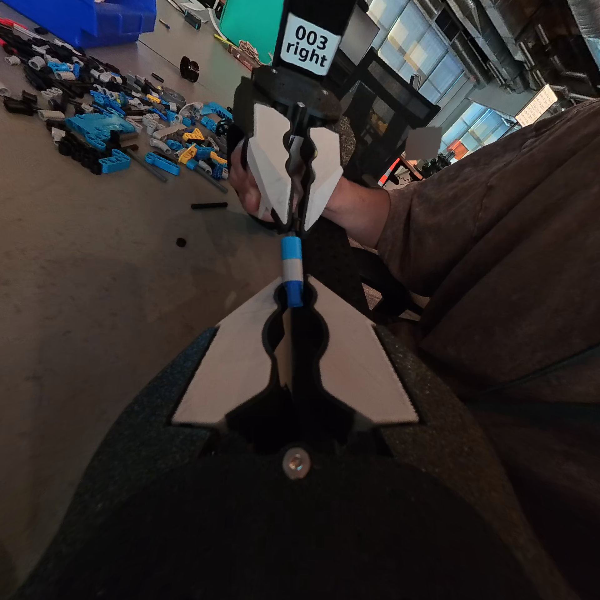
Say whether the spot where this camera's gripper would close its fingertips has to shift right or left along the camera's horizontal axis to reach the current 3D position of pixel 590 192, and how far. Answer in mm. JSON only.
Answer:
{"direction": "right", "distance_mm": 271}

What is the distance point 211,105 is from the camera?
431 mm

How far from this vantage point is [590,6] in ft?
7.979

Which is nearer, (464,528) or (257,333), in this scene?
(464,528)

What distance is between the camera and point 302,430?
0.166 metres

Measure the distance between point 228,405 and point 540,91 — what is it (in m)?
4.037

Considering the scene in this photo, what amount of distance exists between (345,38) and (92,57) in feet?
20.887

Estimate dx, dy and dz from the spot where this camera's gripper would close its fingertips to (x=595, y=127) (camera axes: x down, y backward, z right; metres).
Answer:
(-0.158, -0.098, 0.295)

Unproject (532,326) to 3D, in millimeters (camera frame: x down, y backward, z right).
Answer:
(25, -237, 219)

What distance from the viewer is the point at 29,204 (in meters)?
0.163

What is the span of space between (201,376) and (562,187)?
0.369m

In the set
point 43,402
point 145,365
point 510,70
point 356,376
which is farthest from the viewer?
point 510,70

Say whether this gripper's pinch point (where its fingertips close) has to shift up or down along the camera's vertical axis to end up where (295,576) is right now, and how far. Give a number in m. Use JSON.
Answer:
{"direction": "down", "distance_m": 0.057}

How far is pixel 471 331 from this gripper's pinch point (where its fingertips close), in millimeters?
235

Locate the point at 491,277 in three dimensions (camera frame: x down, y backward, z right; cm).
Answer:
(-2.5, -28.0, 21.3)

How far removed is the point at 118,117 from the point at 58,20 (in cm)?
16.6

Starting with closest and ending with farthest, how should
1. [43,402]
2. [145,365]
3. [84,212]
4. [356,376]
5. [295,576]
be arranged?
[295,576] → [356,376] → [43,402] → [145,365] → [84,212]

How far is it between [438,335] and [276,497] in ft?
1.045

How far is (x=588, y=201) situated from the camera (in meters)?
0.233

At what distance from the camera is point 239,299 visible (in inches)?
8.50

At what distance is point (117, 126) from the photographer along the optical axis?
251 mm

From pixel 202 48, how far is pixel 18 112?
715 mm

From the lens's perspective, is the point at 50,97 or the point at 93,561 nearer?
the point at 93,561

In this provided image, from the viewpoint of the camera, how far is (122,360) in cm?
14.0

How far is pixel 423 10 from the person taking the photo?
4.949 m

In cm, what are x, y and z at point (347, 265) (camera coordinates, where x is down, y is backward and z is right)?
(-4.4, -32.5, 6.2)

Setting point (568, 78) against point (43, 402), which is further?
point (568, 78)
